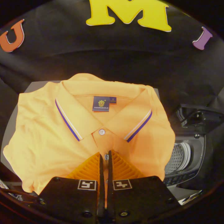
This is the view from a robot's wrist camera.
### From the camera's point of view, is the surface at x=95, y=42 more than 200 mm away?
yes

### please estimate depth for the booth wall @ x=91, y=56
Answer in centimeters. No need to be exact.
Depth: 41 cm.

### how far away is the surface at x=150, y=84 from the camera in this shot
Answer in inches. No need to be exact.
Roughly 24 in.

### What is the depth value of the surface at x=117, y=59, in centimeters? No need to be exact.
About 44 cm from the camera.

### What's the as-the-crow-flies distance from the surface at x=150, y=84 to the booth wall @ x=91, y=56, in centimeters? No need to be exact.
Estimated: 41 cm.

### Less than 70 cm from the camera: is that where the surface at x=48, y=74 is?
yes

